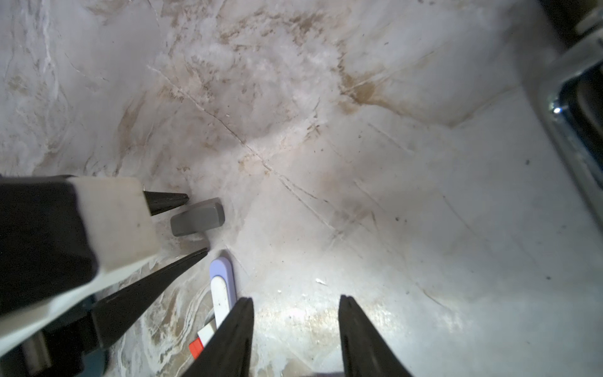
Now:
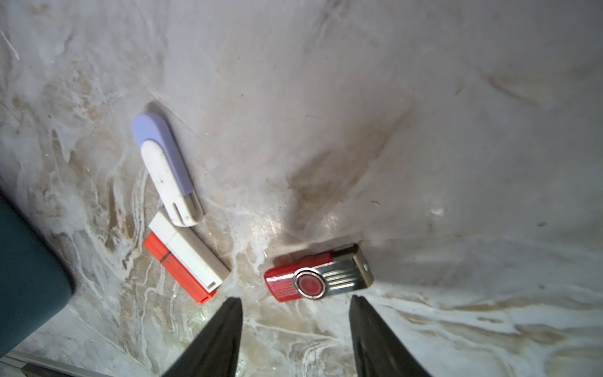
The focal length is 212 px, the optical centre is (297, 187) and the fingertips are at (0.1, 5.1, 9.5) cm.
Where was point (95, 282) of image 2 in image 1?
[128, 369]
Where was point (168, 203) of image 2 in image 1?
[218, 320]
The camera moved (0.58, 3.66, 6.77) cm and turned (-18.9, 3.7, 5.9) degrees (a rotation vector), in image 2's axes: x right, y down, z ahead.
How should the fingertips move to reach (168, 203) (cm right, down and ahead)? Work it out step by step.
In image 1: (218, 320)
Lens distortion: small
Corrected for the turn = (218, 320) rotated by (18.9, -3.7, -5.9) degrees = (223, 245)
Shift in x = 223 - 168 = 55 px
Pixels from centre = 223 - 297 = -74 px
Depth = (focal length * move right - pixels from centre * move ahead) / shift = (212 * 0.58 - (-74) * 6.77) / 55 = (122.96 - (-500.98)) / 55 = 623.94 / 55 = 11.3 cm
Right of the camera = (x - centre x) * depth / focal length = (168 - 297) * 11.3 / 212 = -6.9 cm
Down from the camera = (y - centre y) * depth / focal length = (203 - 187) * 11.3 / 212 = 0.9 cm
Offset = (right, down, depth) - fingertips = (-6.9, 0.9, 11.3) - (0.1, 5.1, 9.5) = (-7.0, -4.2, 1.8) cm
Would the fingertips close on that exact spot? no
